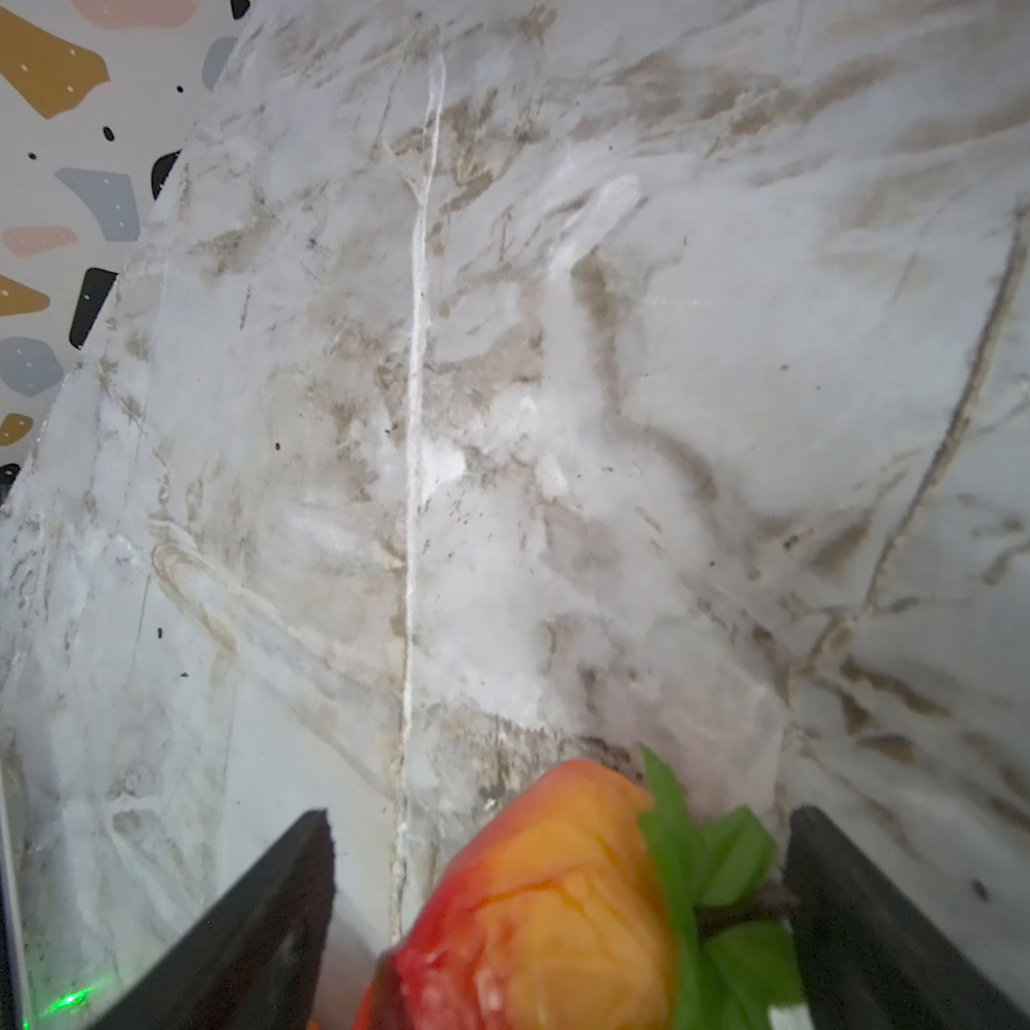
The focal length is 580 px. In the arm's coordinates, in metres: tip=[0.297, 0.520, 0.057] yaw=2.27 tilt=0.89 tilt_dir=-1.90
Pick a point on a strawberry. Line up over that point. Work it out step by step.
Strawberry: at (553, 911)
Where the gripper would land: (555, 837)
Gap right in the image ≈ 0.005 m
Gap up in the image ≈ -0.007 m
Image right, in the arm's axes = (cos(yaw), sin(yaw)) = (cos(2.27), sin(2.27)) = (-0.644, 0.765)
Image up, in the arm's axes = (-sin(yaw), cos(yaw)) = (-0.765, -0.644)
Move = gap right × image right + gap up × image up = 0.005 × (-0.644, 0.765) + (-0.007) × (-0.765, -0.644) = (0.002, 0.008) m
New position = tip + move = (0.297, 0.520) + (0.002, 0.008) = (0.299, 0.528) m
Length of the move = √(0.002² + 0.008²) = 0.008 m
Lined up before the move (within 0.02 m)? 0.008 < 0.02, so yes
